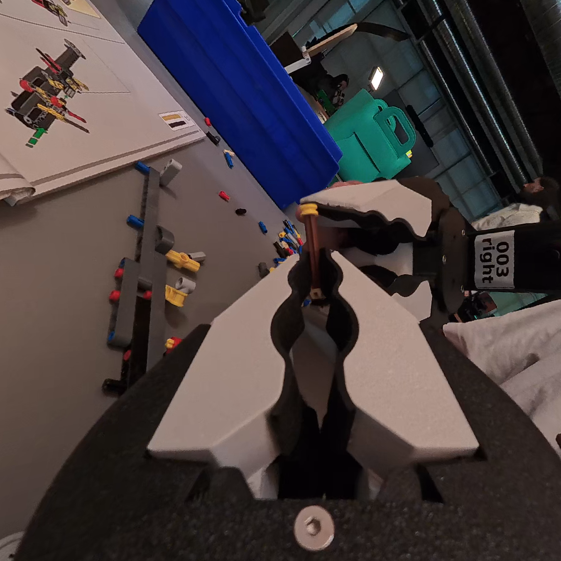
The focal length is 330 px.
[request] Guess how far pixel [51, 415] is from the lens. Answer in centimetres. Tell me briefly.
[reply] 13.2 cm or so.
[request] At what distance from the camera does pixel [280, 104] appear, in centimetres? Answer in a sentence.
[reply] I'd say 41.8 cm.
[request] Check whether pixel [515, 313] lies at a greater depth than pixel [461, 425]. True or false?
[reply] True
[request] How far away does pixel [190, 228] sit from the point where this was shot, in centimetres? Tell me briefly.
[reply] 27.6 cm or so.
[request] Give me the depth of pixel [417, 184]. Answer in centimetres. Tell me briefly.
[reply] Looks like 18.5 cm.
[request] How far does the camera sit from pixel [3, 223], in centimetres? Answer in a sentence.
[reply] That's 16.3 cm.
